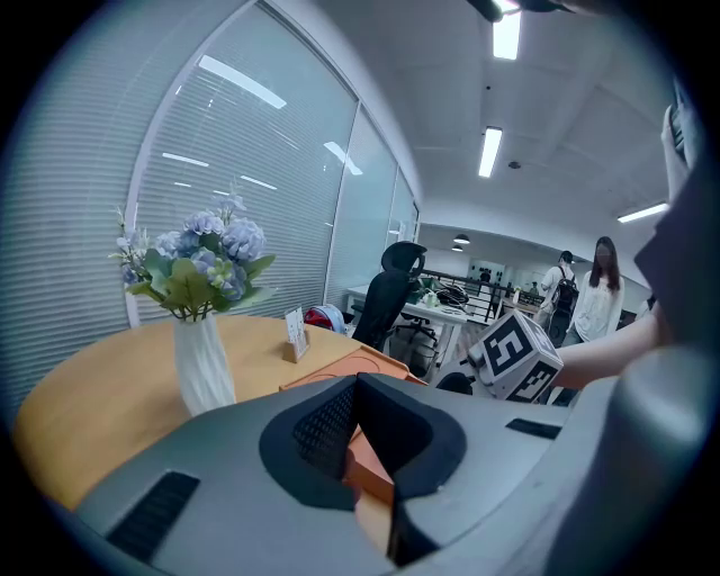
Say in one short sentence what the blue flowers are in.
The blue flowers are in a white vase.
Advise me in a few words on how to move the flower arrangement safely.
Grip its base gently, keep upright
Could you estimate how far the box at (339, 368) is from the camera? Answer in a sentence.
The distance from the camera to the box at (339, 368) comes out to 34.2cm.
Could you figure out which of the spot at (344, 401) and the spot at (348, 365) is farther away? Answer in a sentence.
Of the spot at (344, 401) and the spot at (348, 365), the one farther from the camera is the spot at (348, 365).
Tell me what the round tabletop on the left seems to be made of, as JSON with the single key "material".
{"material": "wood"}
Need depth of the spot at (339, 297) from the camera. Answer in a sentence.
From the viewpoint of this photo, the spot at (339, 297) is 147.8cm away.
